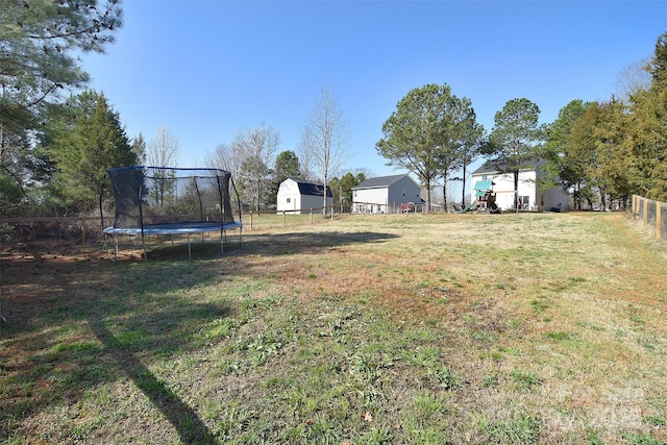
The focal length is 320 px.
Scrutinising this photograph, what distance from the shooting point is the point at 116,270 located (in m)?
6.20

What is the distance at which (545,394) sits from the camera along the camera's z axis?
2.21 meters

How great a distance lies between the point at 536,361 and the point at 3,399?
3.92 m

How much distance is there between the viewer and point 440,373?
8.09 feet

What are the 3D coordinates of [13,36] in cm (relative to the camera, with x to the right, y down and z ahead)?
(-422, -244, 425)

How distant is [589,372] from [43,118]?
7862 millimetres

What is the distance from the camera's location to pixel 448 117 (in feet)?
74.1

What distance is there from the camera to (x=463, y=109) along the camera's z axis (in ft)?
76.3

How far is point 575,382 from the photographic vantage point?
2330 mm

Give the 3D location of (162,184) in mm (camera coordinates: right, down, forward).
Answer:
(-4813, -1053, 9055)

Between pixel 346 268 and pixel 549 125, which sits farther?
pixel 549 125

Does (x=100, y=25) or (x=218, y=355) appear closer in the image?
(x=218, y=355)

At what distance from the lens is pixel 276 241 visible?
10.4 meters

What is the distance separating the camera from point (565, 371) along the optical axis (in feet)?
8.15

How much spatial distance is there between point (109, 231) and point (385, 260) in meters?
6.37

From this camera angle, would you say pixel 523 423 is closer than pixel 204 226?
Yes

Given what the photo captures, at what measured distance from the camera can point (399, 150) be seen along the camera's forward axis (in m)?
23.9

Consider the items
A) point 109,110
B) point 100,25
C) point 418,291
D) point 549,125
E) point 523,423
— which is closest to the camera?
point 523,423

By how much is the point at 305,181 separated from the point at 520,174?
21.0 meters

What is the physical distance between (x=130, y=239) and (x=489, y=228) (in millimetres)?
13849

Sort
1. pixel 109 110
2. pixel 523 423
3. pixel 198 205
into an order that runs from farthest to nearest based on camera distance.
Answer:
pixel 109 110 → pixel 198 205 → pixel 523 423

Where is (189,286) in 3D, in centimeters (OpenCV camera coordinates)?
(-221, 97, 493)

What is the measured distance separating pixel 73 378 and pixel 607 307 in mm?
5347
